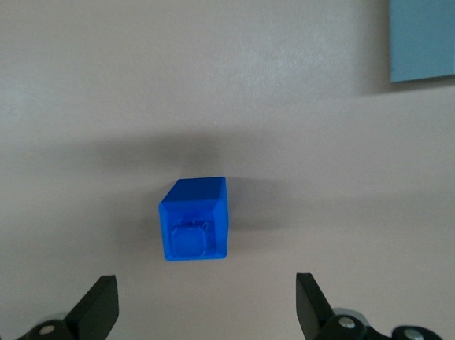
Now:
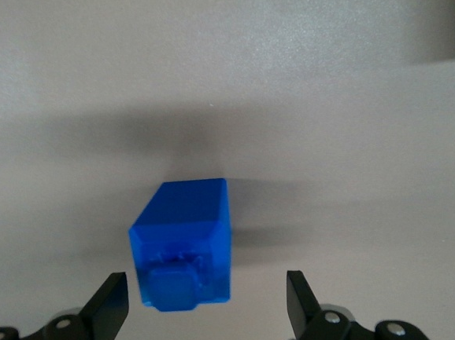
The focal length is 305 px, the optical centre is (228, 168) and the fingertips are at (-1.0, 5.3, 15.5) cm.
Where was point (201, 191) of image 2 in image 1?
[207, 184]
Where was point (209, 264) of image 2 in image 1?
[212, 228]
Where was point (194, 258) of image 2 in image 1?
[202, 223]
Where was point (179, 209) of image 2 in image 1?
[192, 194]
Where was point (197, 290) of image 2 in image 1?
[204, 245]
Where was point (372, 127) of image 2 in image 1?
[333, 140]
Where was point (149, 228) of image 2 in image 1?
[172, 203]
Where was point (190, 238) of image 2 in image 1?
[200, 210]
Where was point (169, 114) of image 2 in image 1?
[184, 129]
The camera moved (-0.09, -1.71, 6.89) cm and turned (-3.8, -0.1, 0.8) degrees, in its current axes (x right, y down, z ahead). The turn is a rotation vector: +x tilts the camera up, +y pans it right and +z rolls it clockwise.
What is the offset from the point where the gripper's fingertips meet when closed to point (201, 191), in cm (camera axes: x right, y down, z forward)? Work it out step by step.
In image 1: (207, 184)
Lens distortion: small
With the camera's turn undone = (207, 184) rotated by (3.8, 0.1, -0.8) degrees = (208, 164)
Disparity in y = 164 - 191 = -27 px
Pixels from centre = 164 - 168 = -4 px
Depth = (focal length · move down - pixels from centre · move ahead) / disparity = (305 · (-1.71) - (-4) · 6.89) / (-27) = (-521.55 - (-27.56)) / (-27) = -493.99 / (-27) = 18.3 cm
Right of the camera = (x - centre x) · depth / focal length = (201 - 228) · 18.3 / 305 = -1.6 cm
Down from the camera = (y - centre y) · depth / focal length = (191 - 168) · 18.3 / 305 = 1.4 cm
Offset = (right, down, depth) - fingertips = (-1.6, 1.4, 18.3) - (-1.0, 5.3, 15.5) = (-0.6, -3.9, 2.8) cm
Would closing now pinch that exact spot? no
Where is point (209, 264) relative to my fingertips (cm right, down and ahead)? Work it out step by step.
In image 1: (212, 228)
Lens distortion: small
With the camera's turn undone = (212, 228) rotated by (3.8, 0.1, -0.8) degrees = (213, 207)
Disparity in y = 207 - 264 = -57 px
Pixels from centre = 207 - 168 = 39 px
Depth = (focal length · move down - pixels from centre · move ahead) / disparity = (305 · (-1.71) - 39 · 6.89) / (-57) = (-521.55 - 268.71) / (-57) = -790.26 / (-57) = 13.9 cm
Right of the camera = (x - centre x) · depth / focal length = (209 - 228) · 13.9 / 305 = -0.9 cm
Down from the camera = (y - centre y) · depth / focal length = (264 - 168) · 13.9 / 305 = 4.4 cm
Offset = (right, down, depth) - fingertips = (-0.9, 4.4, 13.9) - (-1.0, 5.3, 15.5) = (0.1, -0.9, -1.6) cm
Would closing now pinch that exact spot? maybe
